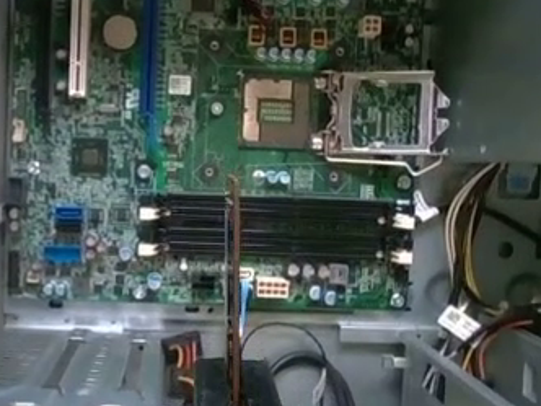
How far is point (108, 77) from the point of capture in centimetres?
37.3

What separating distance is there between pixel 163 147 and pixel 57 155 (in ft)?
0.208

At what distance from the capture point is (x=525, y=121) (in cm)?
30.1

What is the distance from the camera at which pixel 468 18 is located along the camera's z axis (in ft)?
1.185

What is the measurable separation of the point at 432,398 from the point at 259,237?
0.430 feet

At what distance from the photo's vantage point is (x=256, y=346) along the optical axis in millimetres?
407

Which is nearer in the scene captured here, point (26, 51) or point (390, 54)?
point (26, 51)

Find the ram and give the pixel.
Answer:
[235, 273]

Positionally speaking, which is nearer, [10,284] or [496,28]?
[496,28]

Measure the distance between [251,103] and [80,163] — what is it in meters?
0.108

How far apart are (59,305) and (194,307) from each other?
0.274 ft

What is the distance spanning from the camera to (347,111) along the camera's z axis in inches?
15.27

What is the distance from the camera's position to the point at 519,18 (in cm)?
30.9

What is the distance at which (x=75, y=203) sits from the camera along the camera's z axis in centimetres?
37.5

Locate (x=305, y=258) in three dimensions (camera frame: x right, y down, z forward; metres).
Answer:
(0.020, 0.033, 0.392)

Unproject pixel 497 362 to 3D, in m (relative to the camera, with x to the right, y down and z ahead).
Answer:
(0.129, 0.091, 0.386)

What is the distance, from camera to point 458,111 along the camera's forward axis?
36.8 centimetres
